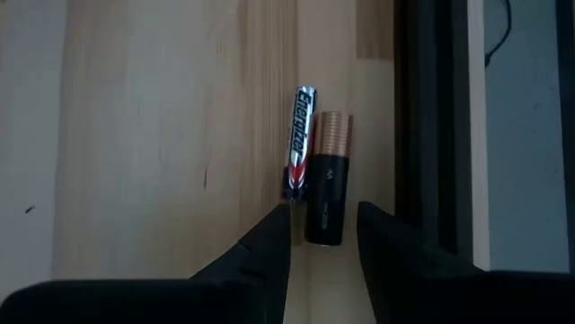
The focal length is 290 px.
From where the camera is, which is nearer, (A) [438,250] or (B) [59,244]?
(A) [438,250]

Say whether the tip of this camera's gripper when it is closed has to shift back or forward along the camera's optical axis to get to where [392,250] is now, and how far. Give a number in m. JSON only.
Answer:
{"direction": "back", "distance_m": 0.038}

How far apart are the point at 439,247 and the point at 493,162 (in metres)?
0.08

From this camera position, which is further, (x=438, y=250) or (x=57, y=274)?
(x=57, y=274)

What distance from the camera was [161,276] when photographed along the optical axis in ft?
0.36

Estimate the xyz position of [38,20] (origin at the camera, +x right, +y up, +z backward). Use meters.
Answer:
(-0.099, 0.056, -0.114)

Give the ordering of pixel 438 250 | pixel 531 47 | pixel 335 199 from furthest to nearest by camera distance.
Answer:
pixel 531 47 > pixel 335 199 > pixel 438 250

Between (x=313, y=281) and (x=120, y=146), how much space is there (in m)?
0.09

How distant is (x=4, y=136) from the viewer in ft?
0.36

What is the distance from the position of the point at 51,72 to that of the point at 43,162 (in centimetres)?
3.5

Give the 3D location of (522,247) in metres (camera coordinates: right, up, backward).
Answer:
(0.098, -0.036, -0.123)

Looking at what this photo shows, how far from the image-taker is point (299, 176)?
0.11 m

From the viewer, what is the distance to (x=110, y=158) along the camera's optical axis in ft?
0.37

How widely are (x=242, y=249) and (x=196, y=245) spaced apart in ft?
0.17

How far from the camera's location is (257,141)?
0.12 meters

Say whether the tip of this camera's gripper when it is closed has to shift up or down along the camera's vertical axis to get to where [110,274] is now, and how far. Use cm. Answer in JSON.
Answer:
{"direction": "down", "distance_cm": 2.3}

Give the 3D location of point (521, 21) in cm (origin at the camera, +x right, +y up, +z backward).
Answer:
(10.4, 6.4, -13.1)

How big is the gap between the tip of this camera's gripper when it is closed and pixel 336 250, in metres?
0.02

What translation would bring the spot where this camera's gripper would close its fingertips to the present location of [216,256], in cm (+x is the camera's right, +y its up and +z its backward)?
(-3.9, -1.7, -0.3)

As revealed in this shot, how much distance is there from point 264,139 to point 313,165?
0.078 ft

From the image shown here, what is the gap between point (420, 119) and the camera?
0.351ft

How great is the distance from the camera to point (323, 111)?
10.9 cm

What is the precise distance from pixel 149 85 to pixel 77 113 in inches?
1.15

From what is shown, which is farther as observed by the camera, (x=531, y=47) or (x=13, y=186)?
(x=531, y=47)

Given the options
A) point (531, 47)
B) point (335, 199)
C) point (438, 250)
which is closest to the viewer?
point (438, 250)

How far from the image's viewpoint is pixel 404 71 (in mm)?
119

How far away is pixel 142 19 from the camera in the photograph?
11.7cm
